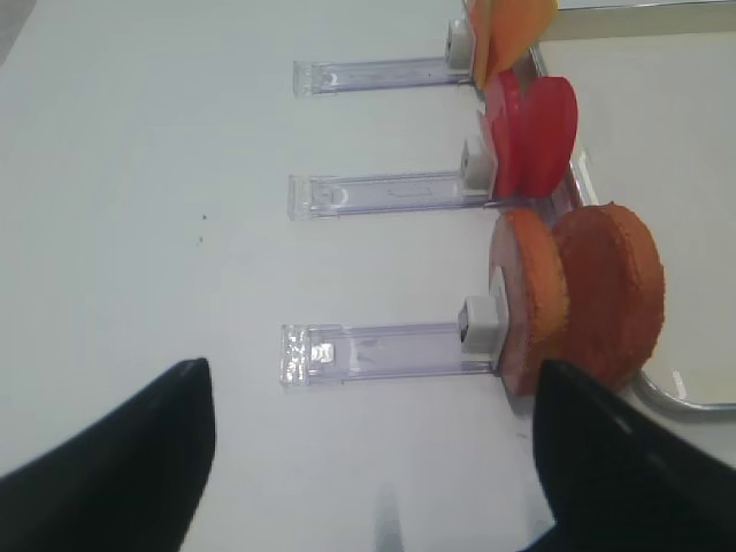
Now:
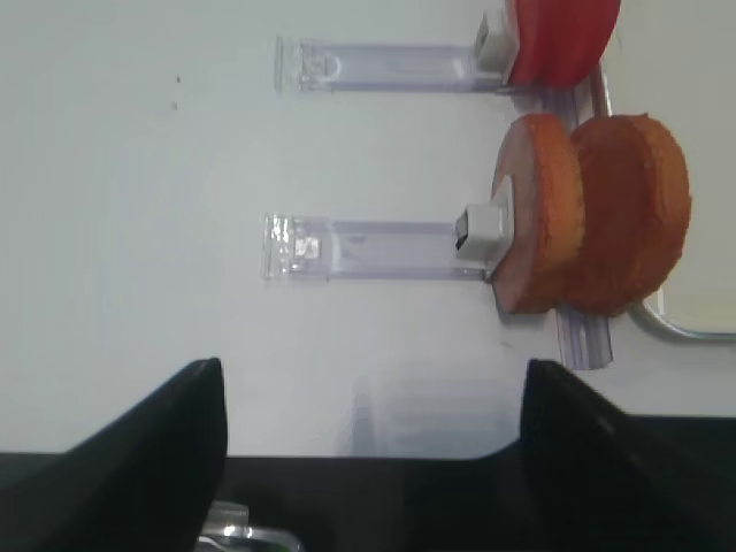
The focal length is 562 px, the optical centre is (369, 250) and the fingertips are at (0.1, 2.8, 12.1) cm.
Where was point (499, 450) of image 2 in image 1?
[538, 539]
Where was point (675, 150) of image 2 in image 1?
[641, 227]
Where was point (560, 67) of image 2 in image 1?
[535, 177]
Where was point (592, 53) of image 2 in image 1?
[561, 162]
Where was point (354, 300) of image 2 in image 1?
[369, 400]
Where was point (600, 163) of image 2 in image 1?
[579, 249]
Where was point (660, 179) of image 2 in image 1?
[631, 251]
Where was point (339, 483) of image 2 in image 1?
out of view
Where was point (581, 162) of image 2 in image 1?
[559, 246]
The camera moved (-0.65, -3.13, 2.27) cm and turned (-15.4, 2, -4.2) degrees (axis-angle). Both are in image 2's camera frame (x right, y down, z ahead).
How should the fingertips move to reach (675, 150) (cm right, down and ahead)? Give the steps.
Match in image 1: (641, 227)
Lens distortion: small
Without the rotation = (641, 227) rotated by (15.4, -2, 4.2) degrees = (635, 92)
Parallax in y = 92 - 150 = -58 px
Pixels from centre = 92 - 250 = -158 px
Depth = (focal length * move down - pixels from centre * move ahead) / parallax = (562 * (-3.13) - (-158) * 2.27) / (-58) = (-1759.06 - (-358.66)) / (-58) = -1400.4 / (-58) = 24.1 cm
Right of the camera = (x - centre x) * depth / focal length = (675 - 369) * 24.1 / 562 = 13.1 cm
Down from the camera = (y - centre y) * depth / focal length = (150 - 250) * 24.1 / 562 = -4.3 cm
From the fingertips = (right, down, depth) - fingertips = (13.1, -4.3, 24.1) - (0.1, 2.8, 12.1) = (13.0, -7.1, 12.0) cm
Would closing now pinch that exact spot? no
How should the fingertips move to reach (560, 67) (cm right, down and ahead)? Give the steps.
Match in image 1: (535, 177)
Lens distortion: small
Without the rotation = (535, 177) rotated by (15.4, -2, 4.2) degrees = (536, 28)
Parallax in y = 28 - 67 = -39 px
Pixels from centre = 28 - 250 = -222 px
Depth = (focal length * move down - pixels from centre * move ahead) / parallax = (562 * (-3.13) - (-222) * 2.27) / (-39) = (-1759.06 - (-503.94)) / (-39) = -1255.12 / (-39) = 32.2 cm
Right of the camera = (x - centre x) * depth / focal length = (560 - 369) * 32.2 / 562 = 10.9 cm
Down from the camera = (y - centre y) * depth / focal length = (67 - 250) * 32.2 / 562 = -10.5 cm
From the fingertips = (right, down, depth) - fingertips = (10.9, -10.5, 32.2) - (0.1, 2.8, 12.1) = (10.8, -13.3, 20.1) cm
Would closing now pinch that exact spot? no
